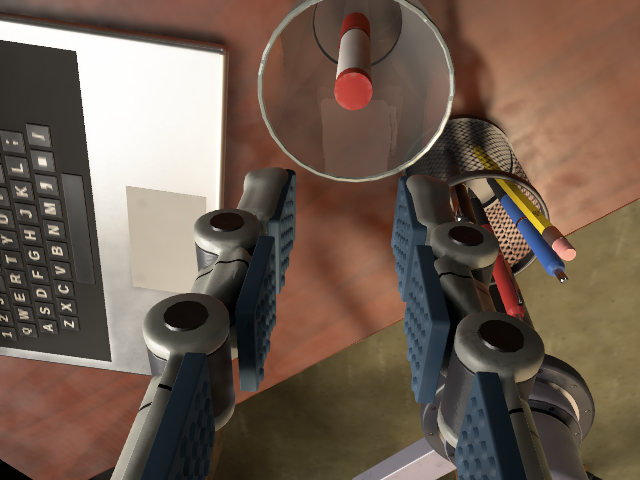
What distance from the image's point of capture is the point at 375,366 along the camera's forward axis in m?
1.779

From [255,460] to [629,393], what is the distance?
1.327 m

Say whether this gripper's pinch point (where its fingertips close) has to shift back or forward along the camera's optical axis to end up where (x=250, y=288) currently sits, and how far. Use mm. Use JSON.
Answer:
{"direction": "back", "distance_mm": 35}

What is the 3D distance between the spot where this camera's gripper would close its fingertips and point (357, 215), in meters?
0.308

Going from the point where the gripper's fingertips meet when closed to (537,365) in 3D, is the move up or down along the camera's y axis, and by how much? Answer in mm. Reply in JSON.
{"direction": "down", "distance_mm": 20}

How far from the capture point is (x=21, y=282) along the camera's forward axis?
0.485 m

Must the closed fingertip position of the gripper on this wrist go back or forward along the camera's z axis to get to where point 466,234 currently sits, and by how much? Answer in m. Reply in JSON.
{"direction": "back", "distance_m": 0.018}

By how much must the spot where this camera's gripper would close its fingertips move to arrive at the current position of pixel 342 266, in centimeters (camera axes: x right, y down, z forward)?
(1.3, 2.2, 33.5)

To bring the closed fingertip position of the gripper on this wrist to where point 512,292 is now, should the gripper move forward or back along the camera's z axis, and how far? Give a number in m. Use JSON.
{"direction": "forward", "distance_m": 0.187}

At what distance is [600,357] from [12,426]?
1.626 metres

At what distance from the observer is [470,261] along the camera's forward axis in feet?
0.381

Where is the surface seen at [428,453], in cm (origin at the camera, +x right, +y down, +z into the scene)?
(12.3, 24.2, 62.4)

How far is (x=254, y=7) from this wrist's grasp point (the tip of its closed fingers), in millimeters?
277

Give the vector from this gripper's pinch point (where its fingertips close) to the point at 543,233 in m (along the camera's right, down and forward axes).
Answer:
(0.103, -0.004, 0.128)

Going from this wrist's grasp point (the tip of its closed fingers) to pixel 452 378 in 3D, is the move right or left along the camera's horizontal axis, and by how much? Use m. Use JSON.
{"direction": "right", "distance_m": 0.018}

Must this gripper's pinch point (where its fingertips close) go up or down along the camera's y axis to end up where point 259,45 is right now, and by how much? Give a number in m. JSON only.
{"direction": "up", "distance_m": 0.134}

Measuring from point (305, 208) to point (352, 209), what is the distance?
38 mm

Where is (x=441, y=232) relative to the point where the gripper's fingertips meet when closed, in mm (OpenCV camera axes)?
(21, -2, -17)

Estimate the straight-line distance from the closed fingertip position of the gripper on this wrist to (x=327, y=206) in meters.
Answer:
0.305

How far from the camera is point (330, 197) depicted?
0.439 m
